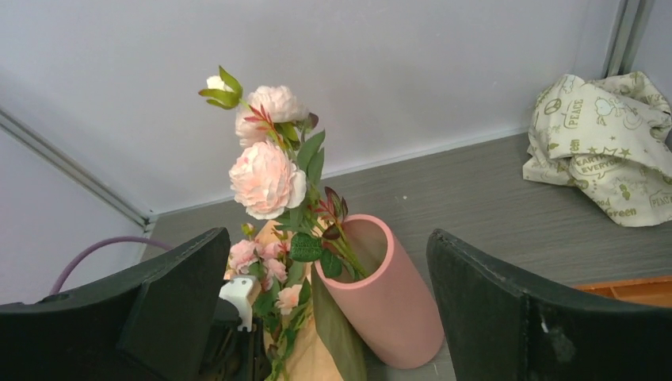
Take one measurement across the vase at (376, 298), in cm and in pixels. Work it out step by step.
Actual size ≈ 10.2 cm
Edge pixels: (350, 323), (414, 265)
Size in pixels = √((414 − 350)² + (323 − 265)²) = 86 px
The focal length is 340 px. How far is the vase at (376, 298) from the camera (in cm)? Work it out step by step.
Distance = focal length × actual size / size in pixels = 340 × 10.2 / 86 = 40.3 cm
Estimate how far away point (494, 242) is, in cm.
59.1
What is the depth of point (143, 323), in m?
0.083
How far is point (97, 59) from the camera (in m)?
0.649
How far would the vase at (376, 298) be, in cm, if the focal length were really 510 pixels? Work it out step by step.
Distance = focal length × actual size / size in pixels = 510 × 10.2 / 86 = 60.5 cm
